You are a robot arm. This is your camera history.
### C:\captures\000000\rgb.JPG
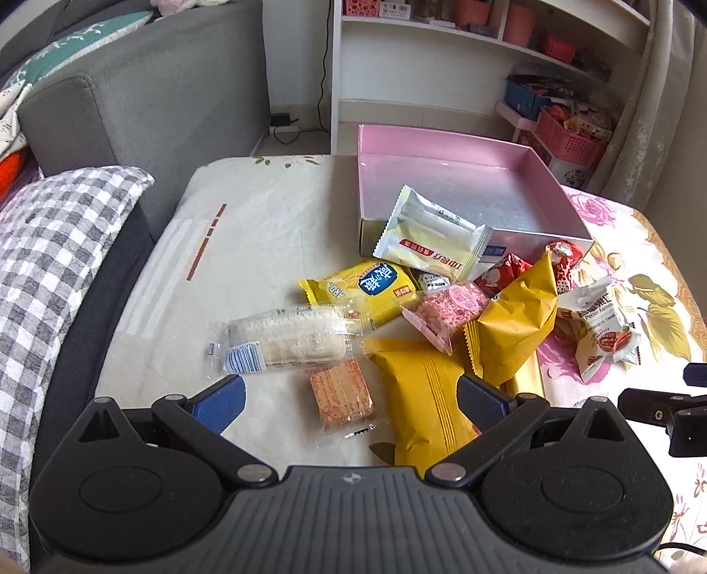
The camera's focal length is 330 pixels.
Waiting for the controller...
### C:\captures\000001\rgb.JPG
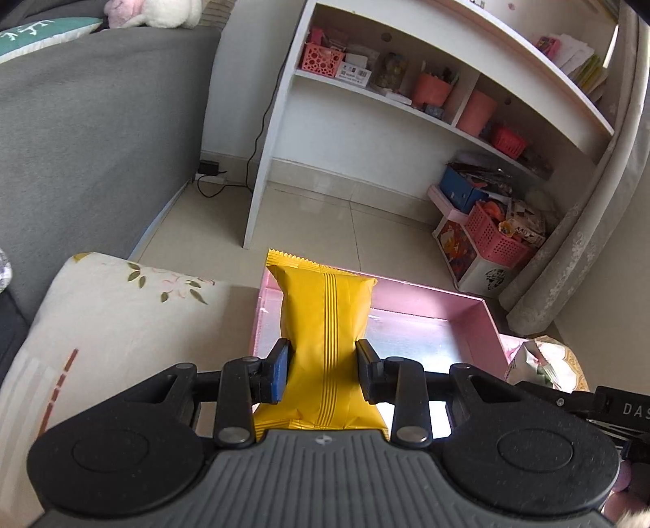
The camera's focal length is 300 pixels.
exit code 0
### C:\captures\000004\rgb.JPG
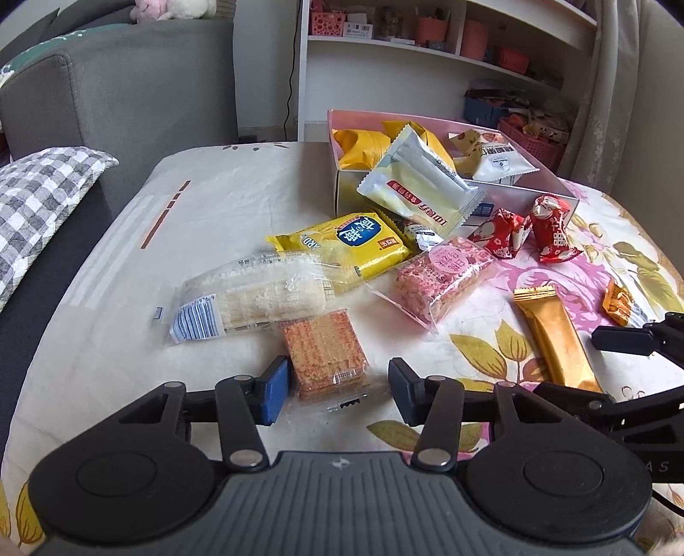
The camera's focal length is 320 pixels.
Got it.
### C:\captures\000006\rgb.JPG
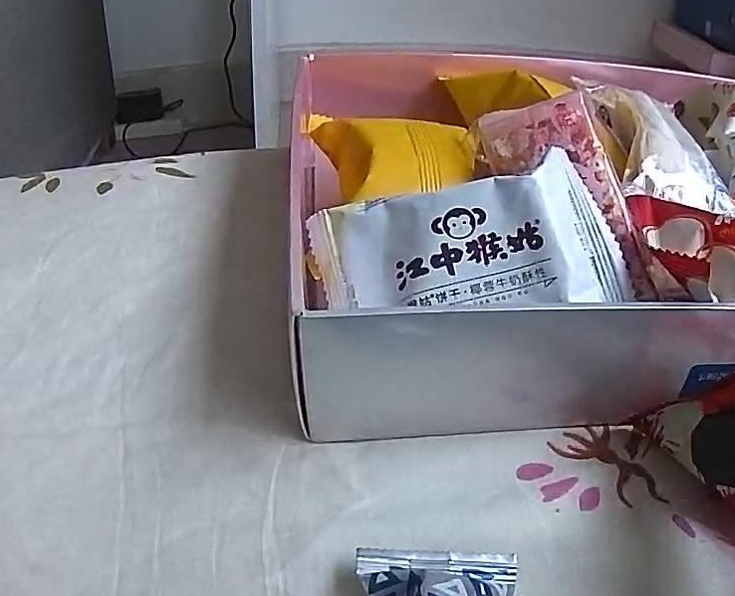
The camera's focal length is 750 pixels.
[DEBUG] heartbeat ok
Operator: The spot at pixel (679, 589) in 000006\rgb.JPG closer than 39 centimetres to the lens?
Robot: Yes.
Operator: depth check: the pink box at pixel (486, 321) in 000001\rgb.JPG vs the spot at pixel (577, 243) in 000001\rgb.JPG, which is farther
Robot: The spot at pixel (577, 243) in 000001\rgb.JPG.
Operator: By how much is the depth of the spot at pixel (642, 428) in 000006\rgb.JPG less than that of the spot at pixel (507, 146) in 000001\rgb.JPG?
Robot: 58.4 centimetres.
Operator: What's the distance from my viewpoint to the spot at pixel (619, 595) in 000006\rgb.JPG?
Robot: 16.4 centimetres.
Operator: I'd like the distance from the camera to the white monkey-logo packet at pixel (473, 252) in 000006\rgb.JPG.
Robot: 20.1 centimetres.
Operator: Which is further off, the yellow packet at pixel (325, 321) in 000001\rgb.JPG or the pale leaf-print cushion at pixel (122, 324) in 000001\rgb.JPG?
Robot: The pale leaf-print cushion.
